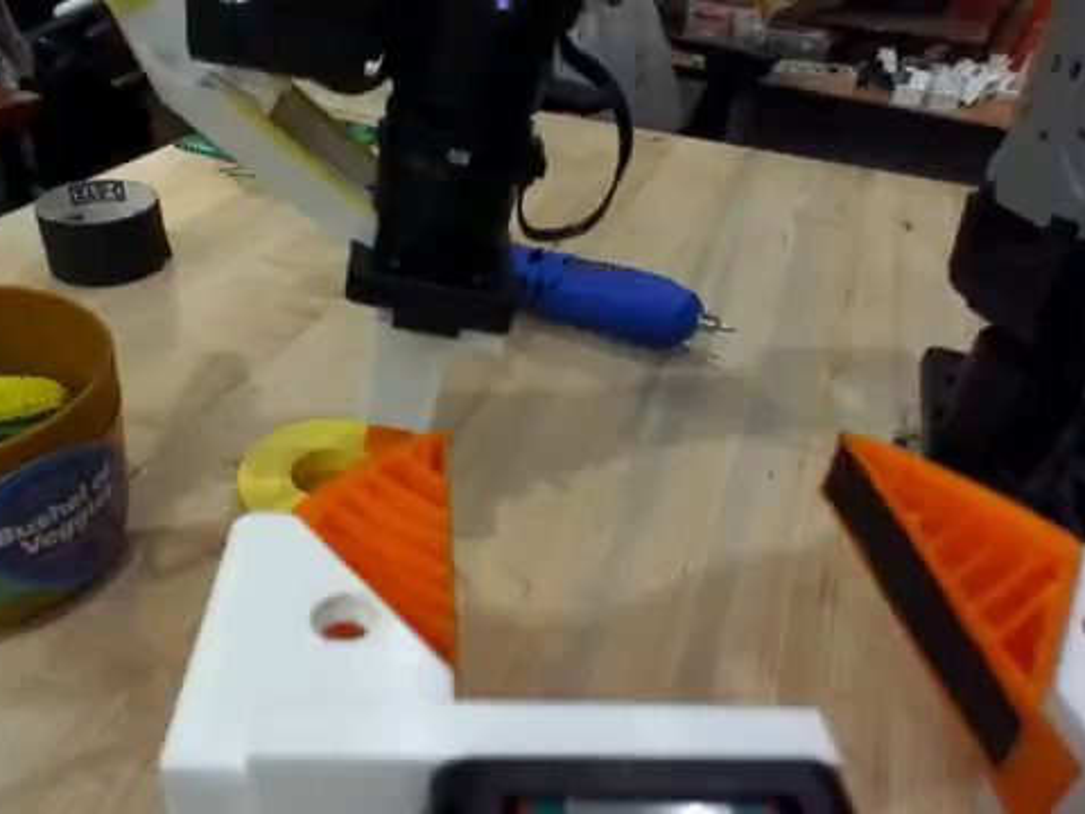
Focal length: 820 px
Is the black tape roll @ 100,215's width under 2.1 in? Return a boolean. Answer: false
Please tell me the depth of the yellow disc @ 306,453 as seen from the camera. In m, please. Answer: 0.425 m
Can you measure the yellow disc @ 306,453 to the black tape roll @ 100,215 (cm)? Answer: 28.4 cm
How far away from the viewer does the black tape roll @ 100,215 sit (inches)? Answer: 23.0 in
